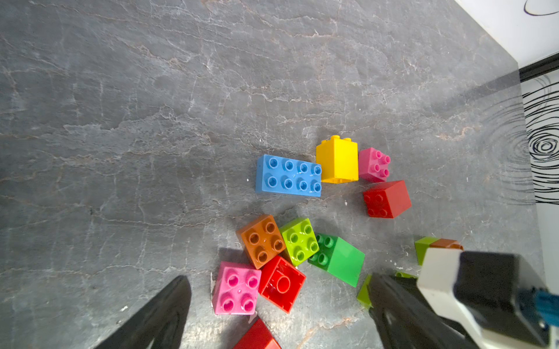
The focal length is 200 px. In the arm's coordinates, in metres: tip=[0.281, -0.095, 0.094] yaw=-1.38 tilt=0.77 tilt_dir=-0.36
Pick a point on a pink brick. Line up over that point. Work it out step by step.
Pink brick: pixel (236, 288)
Where the gripper would land: (232, 252)
Error right in the image ≈ -0.001 m
Error up in the image ≈ -0.022 m
Image right, in the arm's axes = (cos(yaw), sin(yaw)) = (cos(-1.38), sin(-1.38)) = (0.190, -0.982)
Image up, in the arm's axes = (-sin(yaw), cos(yaw)) = (0.982, 0.190)
Move = error right × image right + error up × image up = -0.001 × (0.190, -0.982) + (-0.022) × (0.982, 0.190) = (-0.022, -0.003) m
New position = tip + move = (0.281, -0.095) + (-0.022, -0.003) = (0.259, -0.098) m
Distance to move = √((-0.022)² + (-0.003)²) = 0.022 m
Lined up already (within 0.02 m)? 0.022 ≥ 0.02, so no
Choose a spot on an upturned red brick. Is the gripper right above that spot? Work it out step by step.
Upturned red brick: pixel (281, 284)
Where the gripper would land: (232, 252)
Error right in the image ≈ 0.038 m
Error up in the image ≈ -0.025 m
Image right, in the arm's axes = (cos(yaw), sin(yaw)) = (cos(-1.38), sin(-1.38)) = (0.190, -0.982)
Image up, in the arm's axes = (-sin(yaw), cos(yaw)) = (0.982, 0.190)
Move = error right × image right + error up × image up = 0.038 × (0.190, -0.982) + (-0.025) × (0.982, 0.190) = (-0.017, -0.042) m
New position = tip + move = (0.281, -0.095) + (-0.017, -0.042) = (0.264, -0.137) m
Distance to move = √((-0.017)² + (-0.042)²) = 0.045 m
Lined up (within 0.02 m)? 0.045 ≥ 0.02, so no
